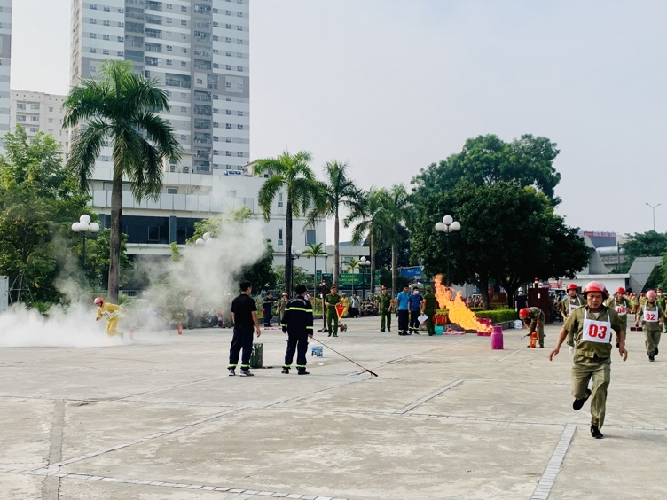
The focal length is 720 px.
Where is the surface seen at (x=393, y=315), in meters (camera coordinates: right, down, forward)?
(3.77, 4.09, 45.46)

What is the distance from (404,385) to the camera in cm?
1152

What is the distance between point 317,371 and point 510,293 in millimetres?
31651

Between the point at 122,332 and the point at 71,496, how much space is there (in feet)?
64.6

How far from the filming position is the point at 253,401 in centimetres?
992

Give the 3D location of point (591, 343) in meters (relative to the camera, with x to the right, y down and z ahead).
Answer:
(2.74, 1.00, 7.65)

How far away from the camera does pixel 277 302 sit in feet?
125

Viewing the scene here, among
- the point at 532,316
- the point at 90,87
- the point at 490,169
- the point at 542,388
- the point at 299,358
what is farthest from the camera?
the point at 490,169

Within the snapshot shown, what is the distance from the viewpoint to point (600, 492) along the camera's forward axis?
17.4 ft

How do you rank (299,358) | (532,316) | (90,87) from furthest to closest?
(90,87) → (532,316) → (299,358)

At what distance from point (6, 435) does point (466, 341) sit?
16.3 meters

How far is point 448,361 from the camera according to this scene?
15704mm

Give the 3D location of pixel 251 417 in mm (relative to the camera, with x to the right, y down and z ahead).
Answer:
(-961, 1973, 8570)

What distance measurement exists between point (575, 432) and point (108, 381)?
26.0ft

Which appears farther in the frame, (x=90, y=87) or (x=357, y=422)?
(x=90, y=87)

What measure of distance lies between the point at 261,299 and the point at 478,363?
948 inches

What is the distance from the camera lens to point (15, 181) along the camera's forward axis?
3032cm

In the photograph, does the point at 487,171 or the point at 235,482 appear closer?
the point at 235,482

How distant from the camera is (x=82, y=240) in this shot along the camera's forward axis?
3234cm

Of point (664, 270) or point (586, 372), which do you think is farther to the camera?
point (664, 270)

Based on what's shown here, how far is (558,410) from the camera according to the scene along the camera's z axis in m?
8.99

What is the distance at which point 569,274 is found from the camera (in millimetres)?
46373

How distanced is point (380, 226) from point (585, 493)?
2001 inches
